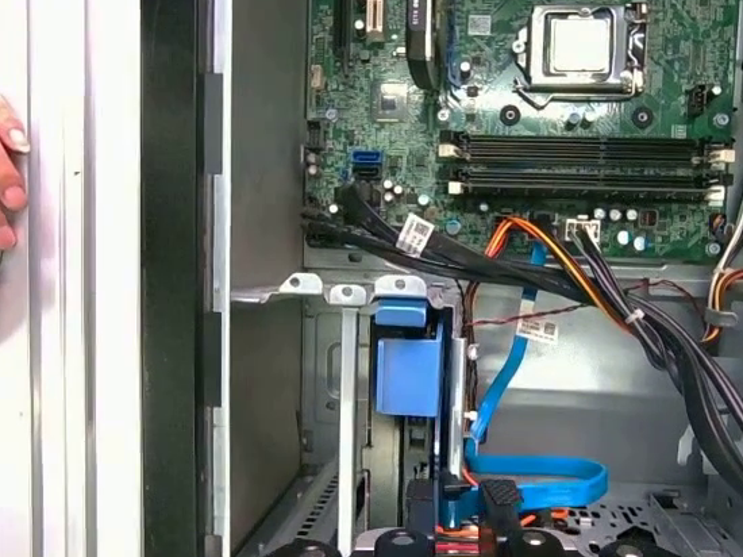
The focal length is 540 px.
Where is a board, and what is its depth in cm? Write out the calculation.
Position in the image: (692, 10)
Edges: (308, 99), (730, 115)
Span in the image = √((730 - 308)² + (115 - 99)²) = 422 px
True span ≈ 24.5 cm
Depth = focal length · true span / span in the image = 540 · 24.5 / 422 = 31.4 cm
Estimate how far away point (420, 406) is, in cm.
18.5
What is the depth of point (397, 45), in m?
0.32
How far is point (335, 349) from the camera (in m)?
0.34
